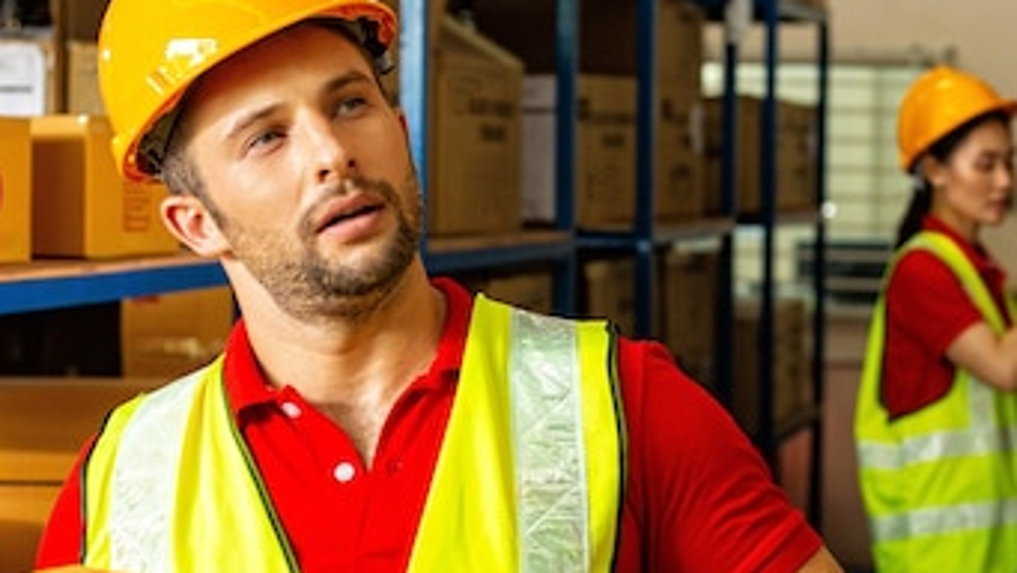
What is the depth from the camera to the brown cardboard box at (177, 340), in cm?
395.3
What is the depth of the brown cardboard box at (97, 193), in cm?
321.7
